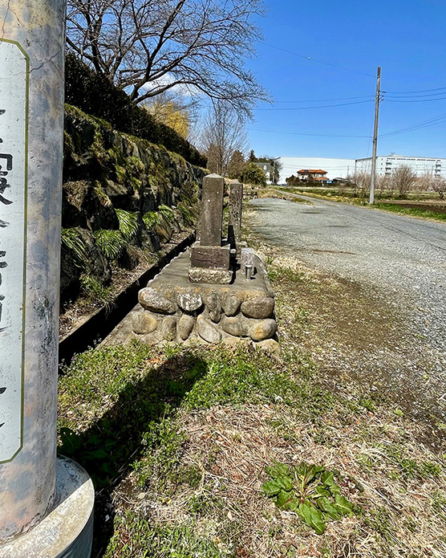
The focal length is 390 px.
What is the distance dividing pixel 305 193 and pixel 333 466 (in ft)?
171

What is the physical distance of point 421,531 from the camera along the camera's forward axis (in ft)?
6.98

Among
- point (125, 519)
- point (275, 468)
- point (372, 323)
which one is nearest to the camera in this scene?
point (125, 519)

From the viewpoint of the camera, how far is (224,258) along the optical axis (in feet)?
14.5

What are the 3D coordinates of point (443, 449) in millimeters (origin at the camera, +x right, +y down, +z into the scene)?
(1506, 1160, 2855)

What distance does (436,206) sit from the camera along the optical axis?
2755 cm

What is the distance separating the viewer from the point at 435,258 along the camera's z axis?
10.0 meters

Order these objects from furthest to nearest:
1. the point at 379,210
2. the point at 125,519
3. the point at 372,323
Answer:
the point at 379,210, the point at 372,323, the point at 125,519

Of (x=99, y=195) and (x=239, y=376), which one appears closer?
(x=239, y=376)

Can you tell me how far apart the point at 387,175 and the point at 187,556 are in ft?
254

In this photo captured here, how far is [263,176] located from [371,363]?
43.4m

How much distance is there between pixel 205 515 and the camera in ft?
6.92

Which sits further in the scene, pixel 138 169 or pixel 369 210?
pixel 369 210

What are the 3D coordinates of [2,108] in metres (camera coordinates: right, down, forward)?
(-0.78, -0.60, 1.28)

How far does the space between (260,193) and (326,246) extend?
89.7ft

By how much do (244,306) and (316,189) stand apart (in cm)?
6062

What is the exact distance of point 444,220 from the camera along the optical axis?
1952cm

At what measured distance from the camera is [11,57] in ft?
4.17

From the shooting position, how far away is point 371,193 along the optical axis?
96.5 ft

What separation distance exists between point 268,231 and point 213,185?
873 centimetres

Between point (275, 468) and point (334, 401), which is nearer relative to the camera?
point (275, 468)

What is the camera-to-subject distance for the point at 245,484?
235 cm

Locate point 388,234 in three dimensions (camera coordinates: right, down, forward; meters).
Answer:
(5.84, -1.61, 14.11)
